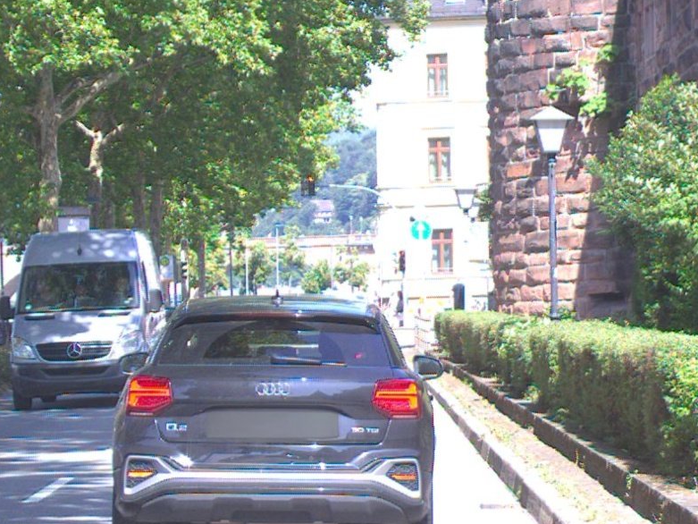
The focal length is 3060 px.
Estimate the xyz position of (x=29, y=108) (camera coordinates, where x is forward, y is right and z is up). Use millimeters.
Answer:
(72590, -7536, 3592)

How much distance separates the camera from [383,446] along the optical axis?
52.8ft

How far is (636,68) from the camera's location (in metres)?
73.5

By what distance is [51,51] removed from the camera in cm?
6984

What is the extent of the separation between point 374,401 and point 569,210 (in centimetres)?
5868

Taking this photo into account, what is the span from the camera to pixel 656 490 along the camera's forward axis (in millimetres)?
19701

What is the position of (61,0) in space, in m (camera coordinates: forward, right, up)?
(68.97, -6.46, 5.83)

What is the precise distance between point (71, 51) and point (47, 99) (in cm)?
371

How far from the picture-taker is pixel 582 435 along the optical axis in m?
27.0

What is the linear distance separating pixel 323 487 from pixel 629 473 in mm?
6365

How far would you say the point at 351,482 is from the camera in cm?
1596

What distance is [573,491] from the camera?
21.1 meters

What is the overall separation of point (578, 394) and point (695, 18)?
3864 cm

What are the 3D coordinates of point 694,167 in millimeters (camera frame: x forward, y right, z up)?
(47706, 5390, 1462)

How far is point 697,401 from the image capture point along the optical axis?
19.1m

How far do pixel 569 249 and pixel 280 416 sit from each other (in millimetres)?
58763

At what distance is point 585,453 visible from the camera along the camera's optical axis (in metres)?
25.3
